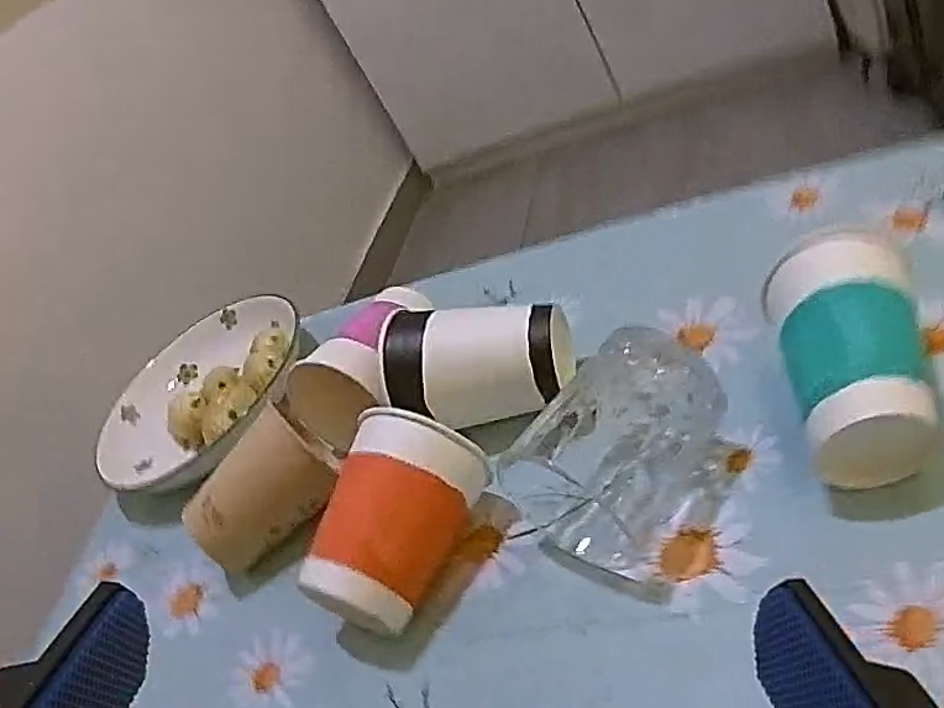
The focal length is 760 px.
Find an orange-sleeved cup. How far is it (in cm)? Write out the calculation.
Location: (409, 486)
Edges: (355, 623), (434, 421)
Size in pixels = √((434 - 355)² + (623 - 421)²) = 217 px
True size ≈ 9.5 cm
Depth = focal length · true size / size in pixels = 760 · 9.5 / 217 = 33.3 cm
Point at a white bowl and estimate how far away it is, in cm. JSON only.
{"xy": [142, 457], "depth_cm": 52.7}
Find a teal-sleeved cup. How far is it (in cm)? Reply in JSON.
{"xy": [835, 295], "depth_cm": 25.8}
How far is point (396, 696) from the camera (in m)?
0.307
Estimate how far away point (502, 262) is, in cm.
49.0
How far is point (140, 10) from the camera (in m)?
1.061
